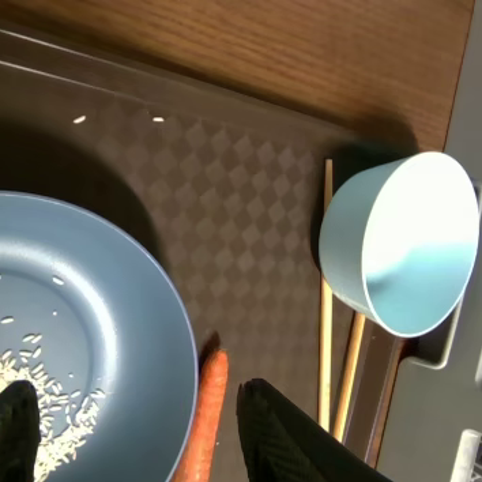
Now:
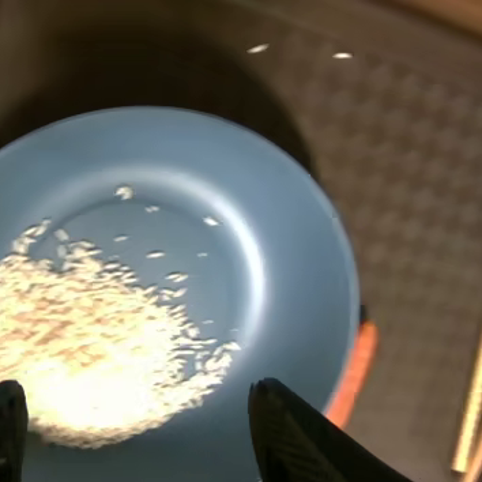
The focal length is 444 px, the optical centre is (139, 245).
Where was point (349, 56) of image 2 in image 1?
[163, 120]
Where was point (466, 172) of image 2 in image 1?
[281, 207]
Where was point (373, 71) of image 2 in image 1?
[188, 130]
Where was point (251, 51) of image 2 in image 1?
[75, 121]
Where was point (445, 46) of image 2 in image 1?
[245, 106]
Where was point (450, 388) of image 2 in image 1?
[303, 394]
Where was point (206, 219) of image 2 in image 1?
[52, 280]
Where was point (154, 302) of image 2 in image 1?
[12, 367]
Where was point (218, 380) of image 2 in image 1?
[89, 430]
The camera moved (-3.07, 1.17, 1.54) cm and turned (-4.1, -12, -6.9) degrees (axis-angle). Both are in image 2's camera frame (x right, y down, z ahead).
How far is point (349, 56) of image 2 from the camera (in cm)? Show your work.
Same point in image 1: (163, 120)
Lens distortion: small
Without the rotation = (163, 120) rotated by (4.1, 12, 6.9) degrees = (278, 89)
Shift in x = 278 - 349 = -71 px
Pixels from centre = 278 - 139 = 139 px
Depth = (focal length × move right - pixels from centre × move ahead) / shift = (444 × (-3.07) - 139 × 1.54) / (-71) = (-1363.08 - 214.06) / (-71) = -1577.14 / (-71) = 22.2 cm
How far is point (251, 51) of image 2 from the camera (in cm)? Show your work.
Same point in image 1: (75, 121)
Lens distortion: small
Without the rotation = (75, 121) rotated by (4.1, 12, 6.9) degrees = (185, 85)
Shift in x = 185 - 251 = -66 px
Pixels from centre = 185 - 139 = 46 px
Depth = (focal length × move right - pixels from centre × move ahead) / shift = (444 × (-3.07) - 46 × 1.54) / (-66) = (-1363.08 - 70.84) / (-66) = -1433.92 / (-66) = 21.7 cm
